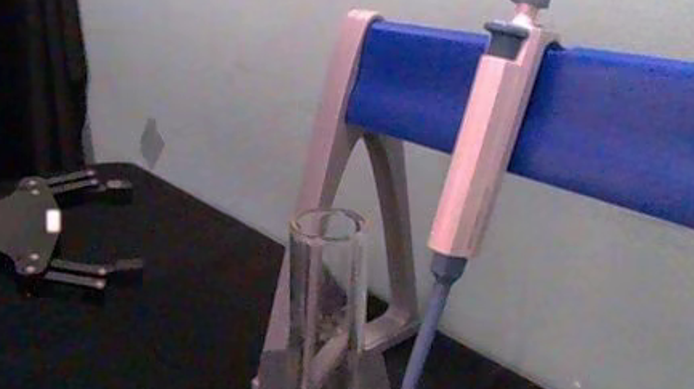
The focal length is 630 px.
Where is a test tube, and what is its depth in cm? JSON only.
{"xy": [340, 309], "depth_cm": 13.2}
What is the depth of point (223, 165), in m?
0.765
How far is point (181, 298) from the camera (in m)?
0.580
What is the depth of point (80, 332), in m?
0.524
